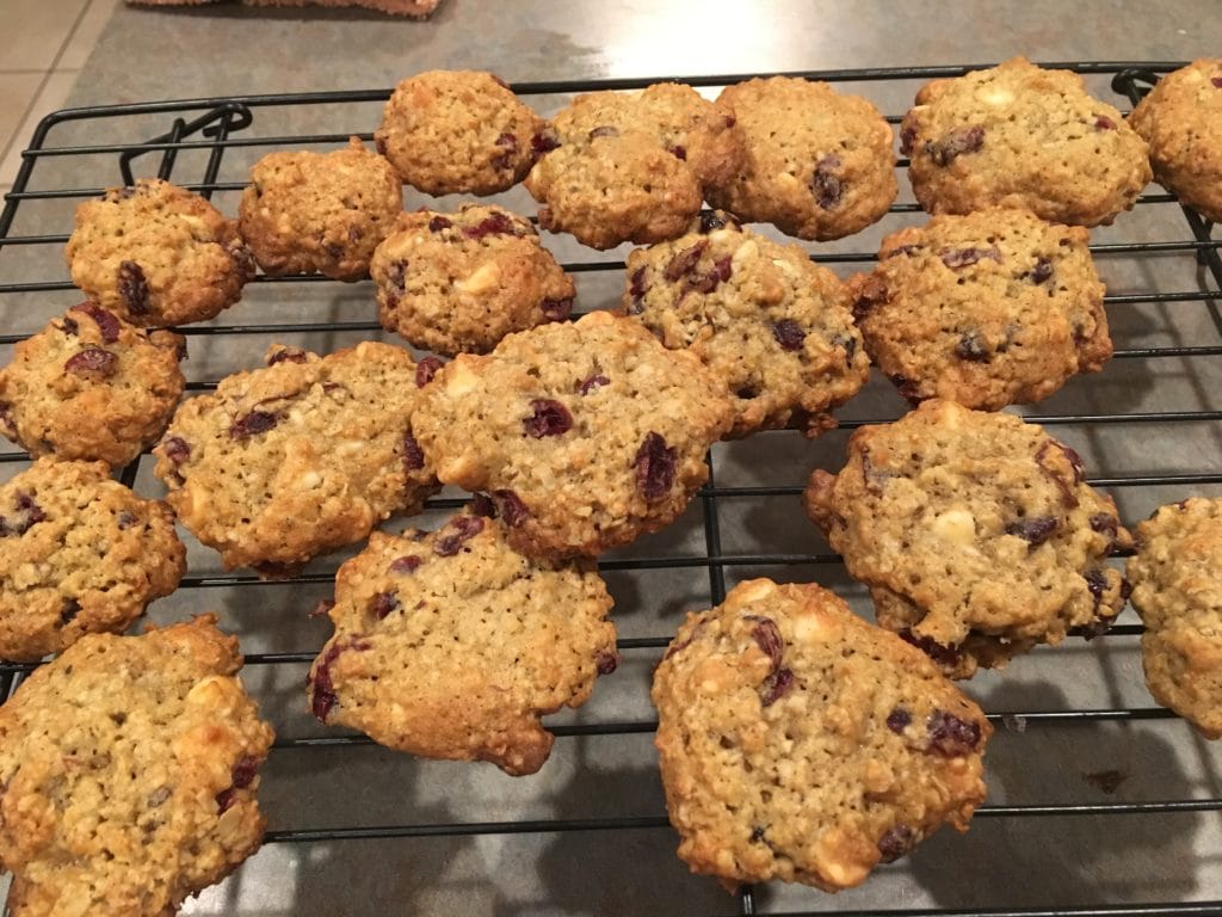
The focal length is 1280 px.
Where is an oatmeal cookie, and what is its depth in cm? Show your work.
Location: (809, 742)
Endpoints: (653, 690), (982, 800)
Size in the image = √((982 - 653)² + (800 - 690)²) = 347 px
True size ≈ 6.9 cm
Depth = focal length · true size / size in the image = 1280 · 6.9 / 347 = 25.5 cm
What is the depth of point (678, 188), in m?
0.32
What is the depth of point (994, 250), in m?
0.31
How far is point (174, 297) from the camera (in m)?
0.32
